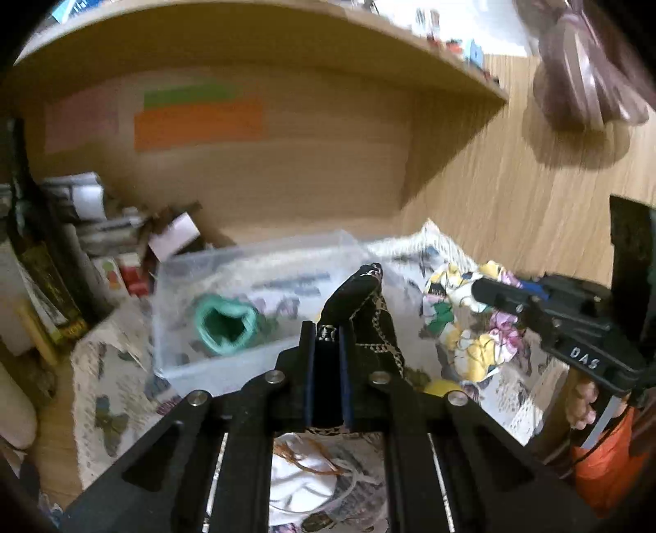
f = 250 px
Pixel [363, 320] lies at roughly 127 millimeters from the camera.
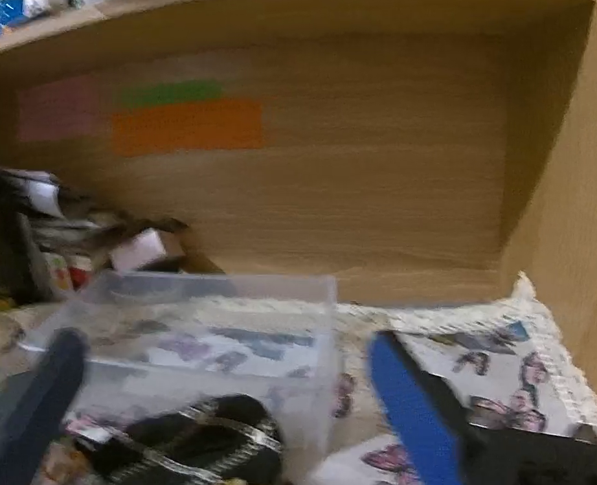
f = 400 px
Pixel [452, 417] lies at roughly 77 millimeters from the camera.
